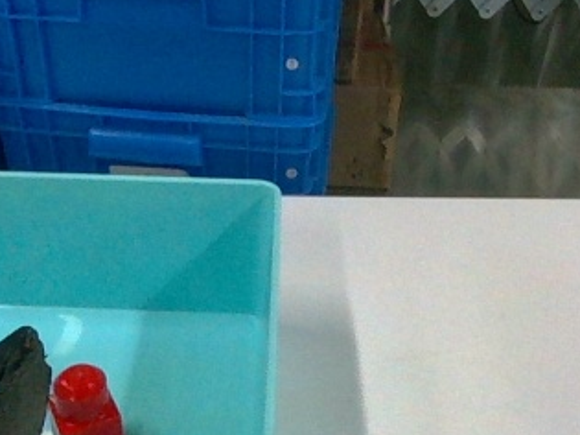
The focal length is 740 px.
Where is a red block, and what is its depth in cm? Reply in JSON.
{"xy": [87, 421], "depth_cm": 35.9}
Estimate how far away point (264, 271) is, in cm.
45.0
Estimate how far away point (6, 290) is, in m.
0.485
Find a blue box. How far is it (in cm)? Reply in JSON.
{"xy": [140, 19], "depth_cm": 62.2}
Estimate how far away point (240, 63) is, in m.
0.636
